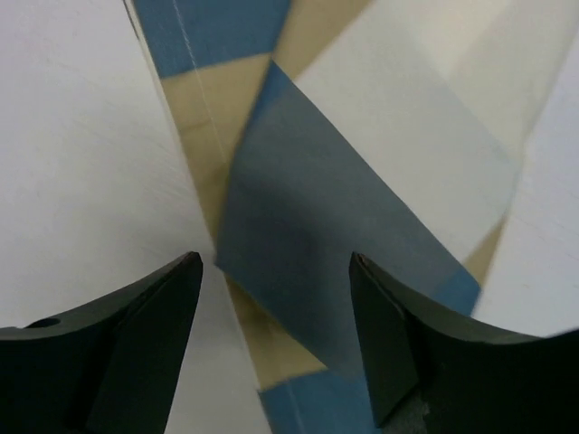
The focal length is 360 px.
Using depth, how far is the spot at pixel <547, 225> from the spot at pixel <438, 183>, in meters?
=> 0.082 meters
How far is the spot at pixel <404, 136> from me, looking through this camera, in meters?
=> 0.207 meters
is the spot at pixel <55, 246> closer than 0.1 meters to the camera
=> No
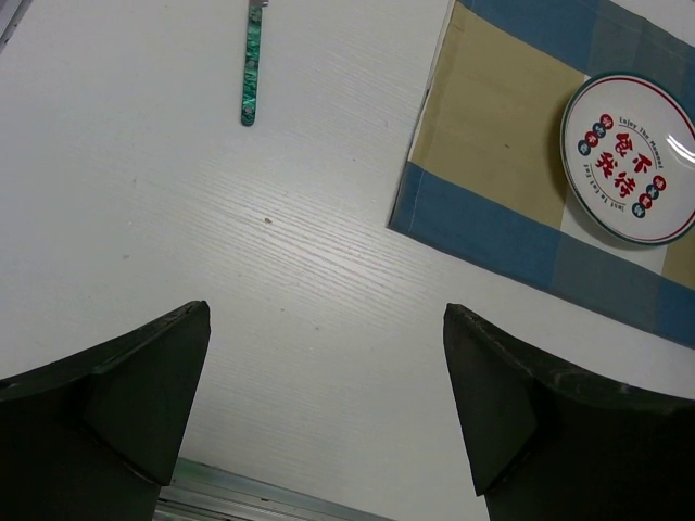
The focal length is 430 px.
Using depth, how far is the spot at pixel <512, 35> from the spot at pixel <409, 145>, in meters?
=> 0.188 meters
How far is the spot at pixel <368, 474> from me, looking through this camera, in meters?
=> 0.370 meters
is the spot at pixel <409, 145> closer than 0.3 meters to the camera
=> No
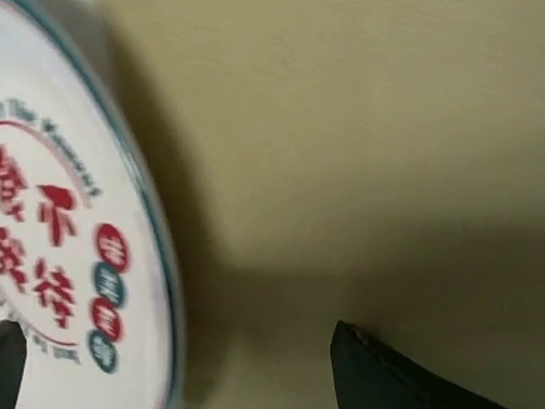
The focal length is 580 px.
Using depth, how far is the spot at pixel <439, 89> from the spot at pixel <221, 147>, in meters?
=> 0.059 meters
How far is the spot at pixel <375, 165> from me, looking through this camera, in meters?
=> 0.136 meters
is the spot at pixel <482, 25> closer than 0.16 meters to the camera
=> Yes
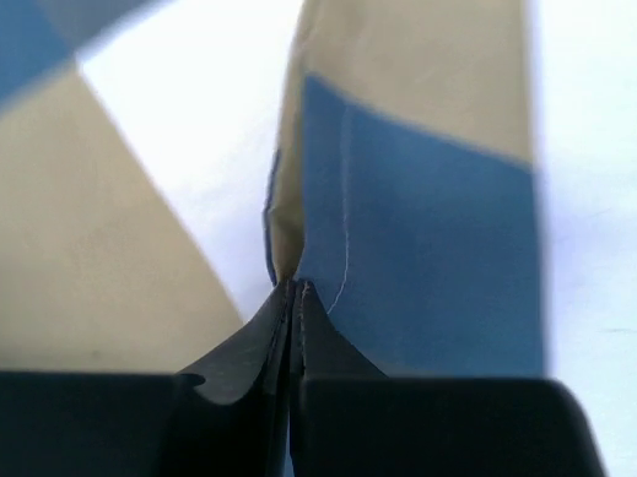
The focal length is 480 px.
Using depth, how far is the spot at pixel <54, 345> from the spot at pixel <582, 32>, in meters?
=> 0.310 meters
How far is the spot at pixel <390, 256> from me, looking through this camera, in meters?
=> 0.240 meters
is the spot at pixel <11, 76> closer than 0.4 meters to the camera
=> Yes
